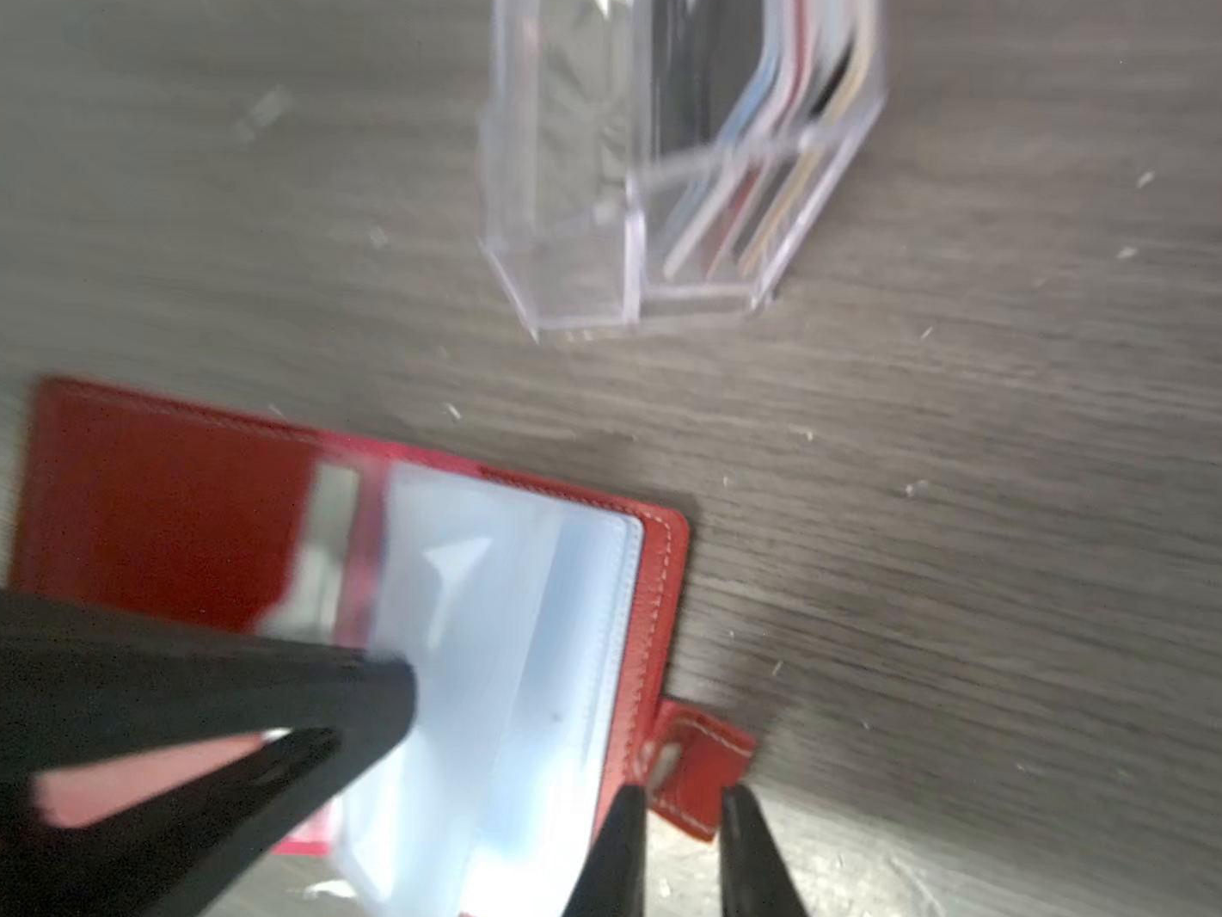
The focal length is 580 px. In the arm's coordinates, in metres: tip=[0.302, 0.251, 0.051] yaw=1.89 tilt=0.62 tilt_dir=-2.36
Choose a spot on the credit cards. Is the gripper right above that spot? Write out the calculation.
Credit cards: pixel (789, 95)
Where the gripper would land: (733, 733)
Offset right in the image ≈ 0.023 m
Offset up in the image ≈ 0.091 m
Image right, in the arm's axes = (cos(yaw), sin(yaw)) = (cos(1.89), sin(1.89)) = (-0.314, 0.949)
Image up, in the arm's axes = (-sin(yaw), cos(yaw)) = (-0.949, -0.314)
Move = offset right × image right + offset up × image up = 0.023 × (-0.314, 0.949) + 0.091 × (-0.949, -0.314) = (-0.094, -0.007) m
Target = tip + move = (0.302, 0.251) + (-0.094, -0.007) = (0.208, 0.244) m
Distance to move = √((-0.094)² + (-0.007)²) = 0.094 m
Lined up (within 0.02 m)? 0.094 ≥ 0.02, so no
